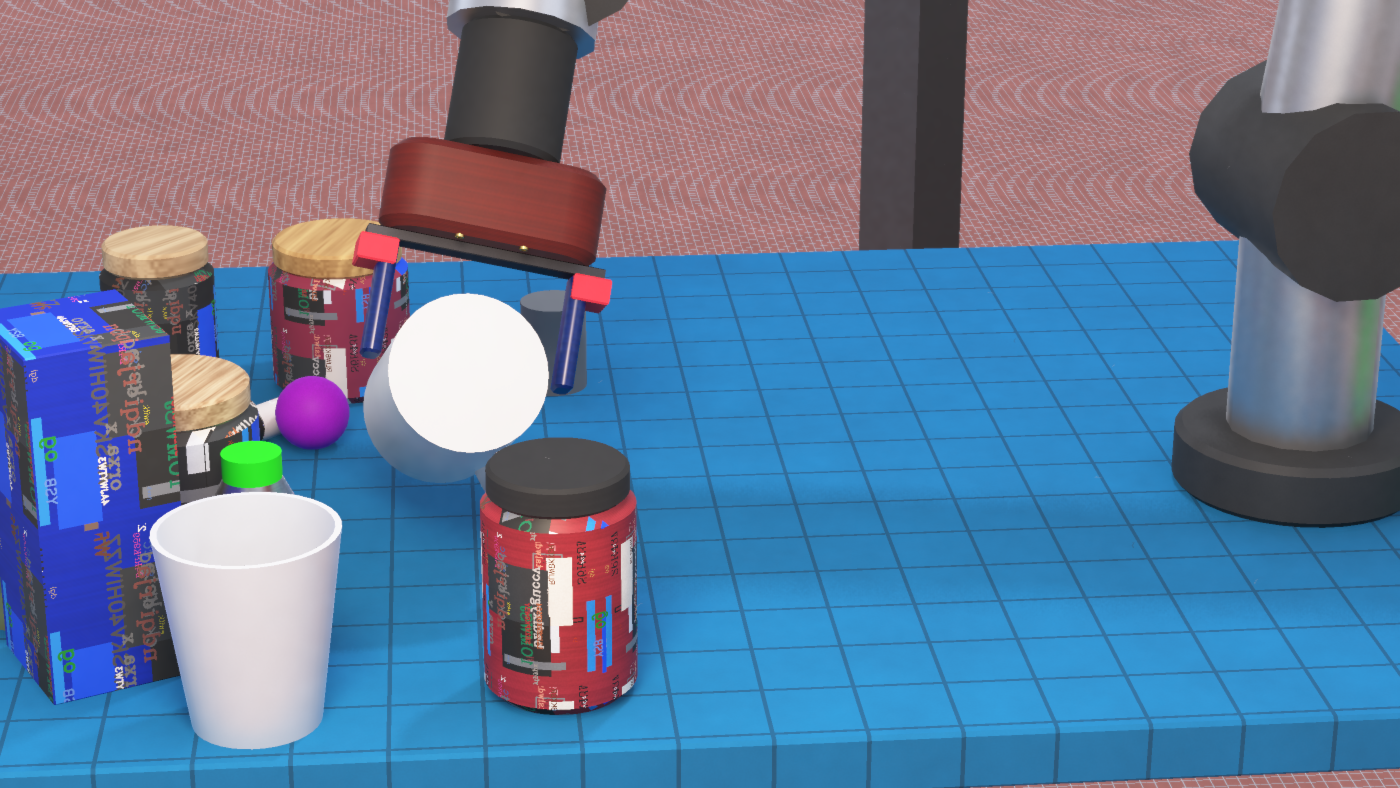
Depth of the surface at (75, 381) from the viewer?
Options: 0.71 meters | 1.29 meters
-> 1.29 meters
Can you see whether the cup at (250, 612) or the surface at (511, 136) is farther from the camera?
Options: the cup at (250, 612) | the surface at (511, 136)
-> the surface at (511, 136)
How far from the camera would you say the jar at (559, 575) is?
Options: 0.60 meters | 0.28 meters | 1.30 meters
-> 1.30 meters
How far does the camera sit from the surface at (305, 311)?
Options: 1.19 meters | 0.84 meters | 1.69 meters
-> 1.69 meters
